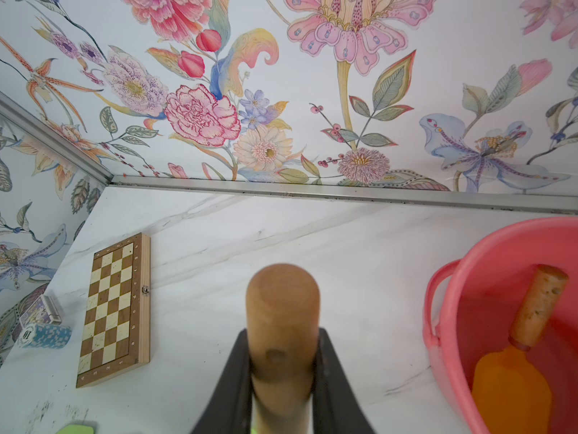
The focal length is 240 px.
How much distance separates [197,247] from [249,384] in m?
0.465

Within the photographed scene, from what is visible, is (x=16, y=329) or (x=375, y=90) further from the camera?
(x=16, y=329)

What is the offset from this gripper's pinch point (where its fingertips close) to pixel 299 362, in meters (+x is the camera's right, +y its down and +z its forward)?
(0.006, -0.006, -0.021)

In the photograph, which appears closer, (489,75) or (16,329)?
(489,75)

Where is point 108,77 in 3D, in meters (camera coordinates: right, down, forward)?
(-0.309, -0.222, 0.394)

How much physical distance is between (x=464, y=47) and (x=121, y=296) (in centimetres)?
63.4

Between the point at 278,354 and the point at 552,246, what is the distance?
0.956ft

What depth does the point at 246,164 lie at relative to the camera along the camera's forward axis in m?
0.521

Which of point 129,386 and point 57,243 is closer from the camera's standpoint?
point 129,386

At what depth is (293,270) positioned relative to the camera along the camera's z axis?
77 mm

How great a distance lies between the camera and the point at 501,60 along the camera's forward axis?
0.268 m

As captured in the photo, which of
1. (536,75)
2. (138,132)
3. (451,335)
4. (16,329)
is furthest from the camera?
(16,329)

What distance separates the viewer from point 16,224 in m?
0.537

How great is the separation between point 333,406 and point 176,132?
52.5 cm

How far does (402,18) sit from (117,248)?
2.018ft

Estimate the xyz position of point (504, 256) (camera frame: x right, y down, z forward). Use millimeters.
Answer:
(207, 35, 241)

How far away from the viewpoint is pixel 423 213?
421 mm

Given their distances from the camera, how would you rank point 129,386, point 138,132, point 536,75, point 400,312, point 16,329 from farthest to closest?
1. point 16,329
2. point 138,132
3. point 129,386
4. point 400,312
5. point 536,75

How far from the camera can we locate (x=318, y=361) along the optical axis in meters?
0.078

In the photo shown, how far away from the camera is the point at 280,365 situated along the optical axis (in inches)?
2.93

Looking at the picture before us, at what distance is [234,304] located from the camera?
0.433 meters

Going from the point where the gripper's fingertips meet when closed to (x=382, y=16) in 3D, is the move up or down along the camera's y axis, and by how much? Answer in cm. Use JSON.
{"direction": "up", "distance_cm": 24.7}

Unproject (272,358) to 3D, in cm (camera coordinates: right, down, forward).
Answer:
(-0.5, 3.9, 7.4)

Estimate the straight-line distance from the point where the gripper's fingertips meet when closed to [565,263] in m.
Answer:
0.311

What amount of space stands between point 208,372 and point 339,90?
452mm

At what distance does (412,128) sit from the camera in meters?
0.370

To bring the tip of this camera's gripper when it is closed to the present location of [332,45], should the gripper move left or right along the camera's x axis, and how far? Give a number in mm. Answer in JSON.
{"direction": "right", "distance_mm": 56}
